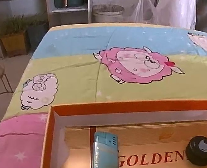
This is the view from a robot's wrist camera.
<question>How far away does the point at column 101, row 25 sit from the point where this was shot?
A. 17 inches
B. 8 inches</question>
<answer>A</answer>
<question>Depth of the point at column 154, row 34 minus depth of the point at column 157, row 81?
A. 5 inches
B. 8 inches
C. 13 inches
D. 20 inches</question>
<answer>A</answer>
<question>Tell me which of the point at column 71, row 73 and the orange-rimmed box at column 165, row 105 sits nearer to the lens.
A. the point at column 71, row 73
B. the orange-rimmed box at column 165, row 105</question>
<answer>B</answer>
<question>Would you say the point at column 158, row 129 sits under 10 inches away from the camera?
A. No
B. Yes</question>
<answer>B</answer>
